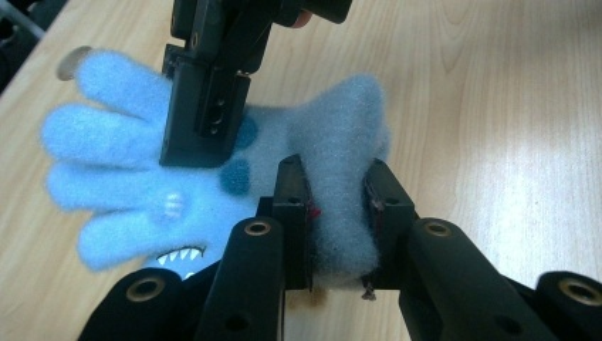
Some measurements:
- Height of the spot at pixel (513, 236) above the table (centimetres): 0.0
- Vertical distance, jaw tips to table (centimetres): 9.0
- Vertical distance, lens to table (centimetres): 19.5
